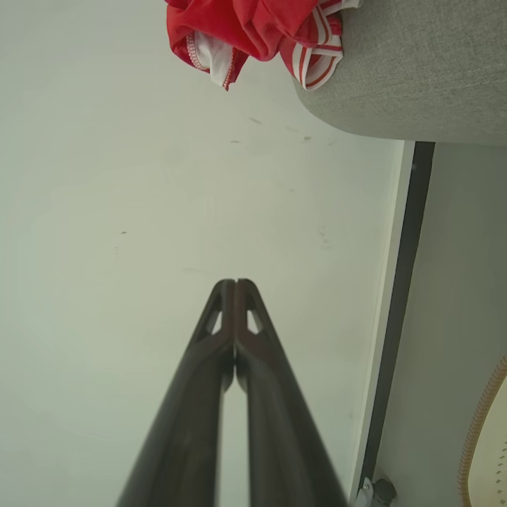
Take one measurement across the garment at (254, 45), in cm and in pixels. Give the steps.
Physical size ≈ 13.7 cm
Edge pixels: (170, 45), (341, 45)
Apparent size = 341 - 170 = 171 px
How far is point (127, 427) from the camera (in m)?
0.827
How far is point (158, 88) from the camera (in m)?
0.538
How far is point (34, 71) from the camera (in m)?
0.499
